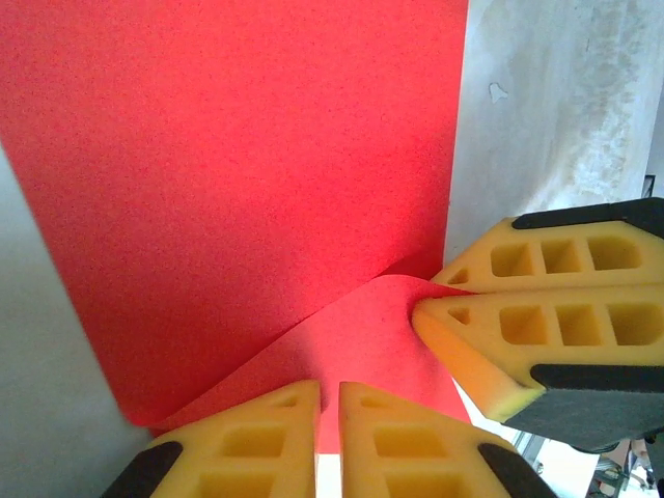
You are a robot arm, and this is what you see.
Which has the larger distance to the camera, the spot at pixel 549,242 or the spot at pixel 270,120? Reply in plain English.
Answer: Of the spot at pixel 549,242 and the spot at pixel 270,120, the one with the larger depth is the spot at pixel 549,242.
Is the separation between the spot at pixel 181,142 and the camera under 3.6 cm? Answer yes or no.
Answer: No.
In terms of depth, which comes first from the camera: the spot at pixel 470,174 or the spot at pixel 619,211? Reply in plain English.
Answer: Between the spot at pixel 470,174 and the spot at pixel 619,211, the one closer to the camera is the spot at pixel 619,211.
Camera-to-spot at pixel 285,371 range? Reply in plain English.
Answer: In camera coordinates, the spot at pixel 285,371 has a depth of 8.6 cm.
